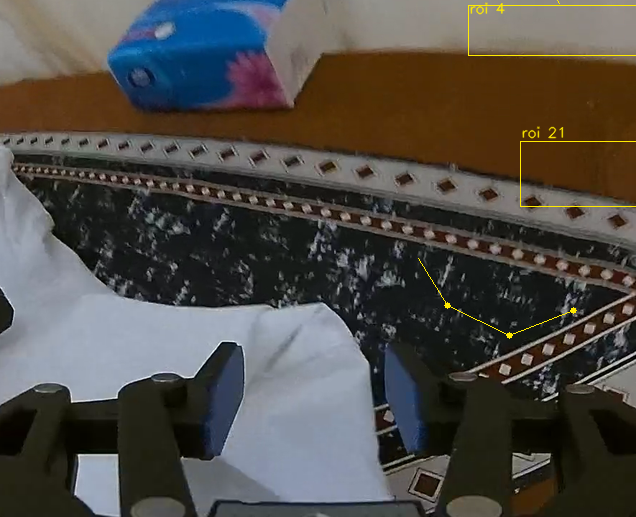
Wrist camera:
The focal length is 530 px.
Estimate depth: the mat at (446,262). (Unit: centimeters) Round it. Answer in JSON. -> {"answer_cm": 25}
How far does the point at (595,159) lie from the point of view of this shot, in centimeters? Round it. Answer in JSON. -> {"answer_cm": 26}
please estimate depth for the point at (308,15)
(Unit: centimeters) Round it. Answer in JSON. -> {"answer_cm": 34}
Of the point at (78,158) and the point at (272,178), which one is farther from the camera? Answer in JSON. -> {"answer": "point at (78,158)"}
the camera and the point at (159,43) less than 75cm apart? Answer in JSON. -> {"answer": true}
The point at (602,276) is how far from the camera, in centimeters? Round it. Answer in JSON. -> {"answer_cm": 22}
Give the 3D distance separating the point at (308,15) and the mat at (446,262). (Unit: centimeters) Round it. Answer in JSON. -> {"answer_cm": 20}
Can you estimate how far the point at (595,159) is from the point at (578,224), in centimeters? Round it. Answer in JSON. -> {"answer_cm": 5}
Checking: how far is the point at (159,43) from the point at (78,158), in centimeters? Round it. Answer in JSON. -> {"answer_cm": 11}
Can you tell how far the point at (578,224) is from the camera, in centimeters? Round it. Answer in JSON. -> {"answer_cm": 24}
